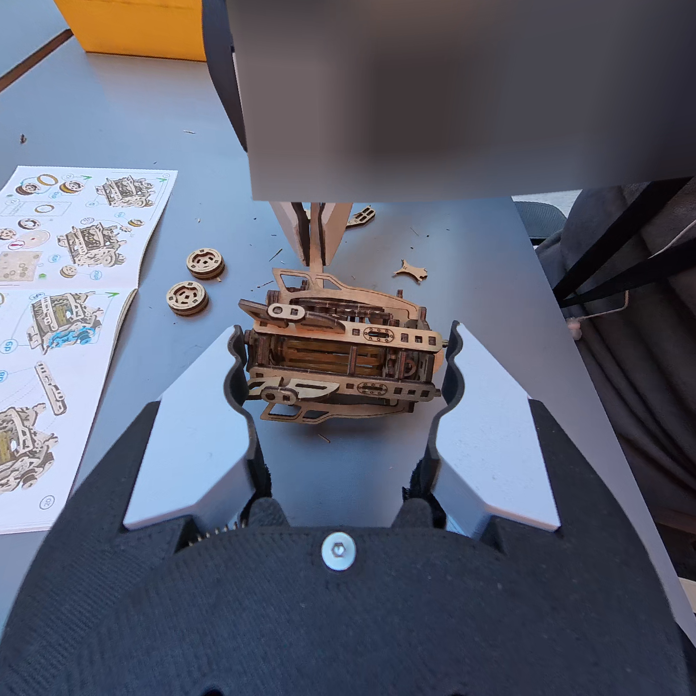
1. what's the real distance the point at (x=140, y=273) to the strip seen at (x=316, y=241)
[A] 1.8 centimetres [B] 15.2 centimetres [C] 3.7 centimetres [D] 7.5 centimetres
B
2. Check: the grey table seen at (x=339, y=471) nearer than 8 centimetres to camera?
[A] No [B] Yes
A
3. Say which is nearer to the lens: the wooden gear model seen at (x=339, y=350) or the point at (x=169, y=608).
[A] the point at (x=169, y=608) [B] the wooden gear model seen at (x=339, y=350)
A
4. which of the strip seen at (x=316, y=241) and the point at (x=521, y=449) does the camera see from farther away
[A] the point at (x=521, y=449) [B] the strip seen at (x=316, y=241)
B
5. Give the depth of the point at (x=394, y=225) relative to the camera.
[A] 27.6 centimetres [B] 46.0 centimetres [C] 16.6 centimetres
A
6. As seen in the photo, which lies farther from the camera: the point at (x=371, y=332) or the point at (x=176, y=181)?
[A] the point at (x=371, y=332) [B] the point at (x=176, y=181)
B
7. If you measured straight from the grey table seen at (x=339, y=471) to the wooden gear model seen at (x=339, y=350) with a ruler, what would you get?
[A] 15.0 centimetres [B] 7.7 centimetres [C] 29.3 centimetres
B
8. I want to know how far the point at (x=416, y=346) is from the camera.
[A] 27.6 centimetres [B] 131.7 centimetres [C] 60.2 centimetres [D] 12.6 centimetres
D
